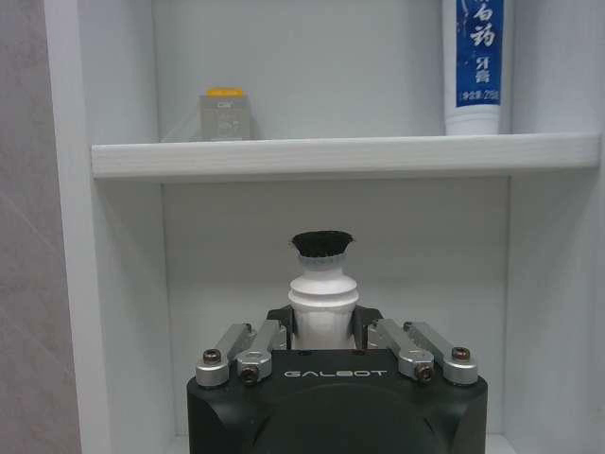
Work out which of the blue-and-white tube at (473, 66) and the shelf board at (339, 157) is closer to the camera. the shelf board
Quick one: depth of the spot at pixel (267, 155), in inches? 7.6 inches
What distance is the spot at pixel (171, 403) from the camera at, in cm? 28.4 centimetres
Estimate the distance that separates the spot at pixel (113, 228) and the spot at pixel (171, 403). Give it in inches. 6.0 inches
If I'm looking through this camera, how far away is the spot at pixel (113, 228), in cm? 21.1 centimetres
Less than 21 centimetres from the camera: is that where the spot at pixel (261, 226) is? nope
